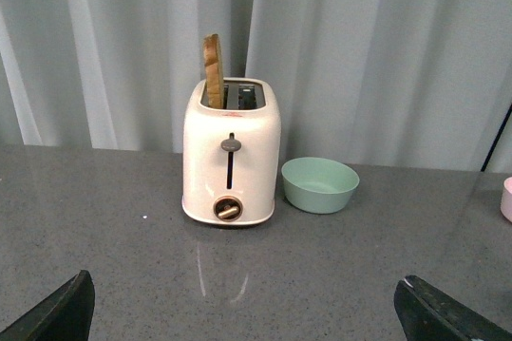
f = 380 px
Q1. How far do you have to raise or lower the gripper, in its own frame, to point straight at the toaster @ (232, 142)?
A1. 8.9 cm down

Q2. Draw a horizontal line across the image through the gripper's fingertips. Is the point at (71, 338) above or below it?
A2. below

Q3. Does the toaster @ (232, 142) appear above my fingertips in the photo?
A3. yes

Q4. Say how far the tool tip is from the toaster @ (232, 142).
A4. 36.2 cm

